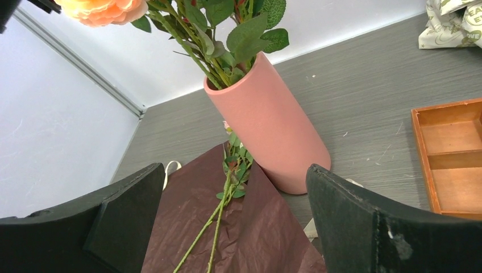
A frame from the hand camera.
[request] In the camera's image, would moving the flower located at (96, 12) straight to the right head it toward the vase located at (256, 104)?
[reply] Yes
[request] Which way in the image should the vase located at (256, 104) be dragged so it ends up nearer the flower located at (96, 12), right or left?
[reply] Left
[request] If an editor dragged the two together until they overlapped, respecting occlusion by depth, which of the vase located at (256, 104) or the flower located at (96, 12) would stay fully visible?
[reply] The flower
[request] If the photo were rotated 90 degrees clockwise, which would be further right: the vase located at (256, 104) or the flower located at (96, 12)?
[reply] The flower
